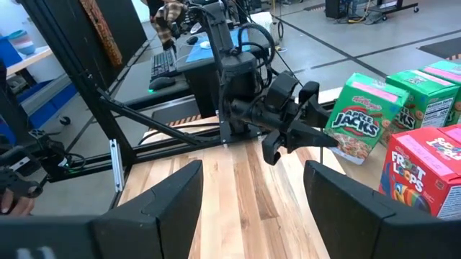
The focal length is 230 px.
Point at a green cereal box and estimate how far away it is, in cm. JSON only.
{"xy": [370, 101], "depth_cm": 31.2}
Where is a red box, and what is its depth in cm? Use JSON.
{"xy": [421, 170], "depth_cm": 20.8}
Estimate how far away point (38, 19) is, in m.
0.494
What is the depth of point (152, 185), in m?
0.649
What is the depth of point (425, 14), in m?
3.855
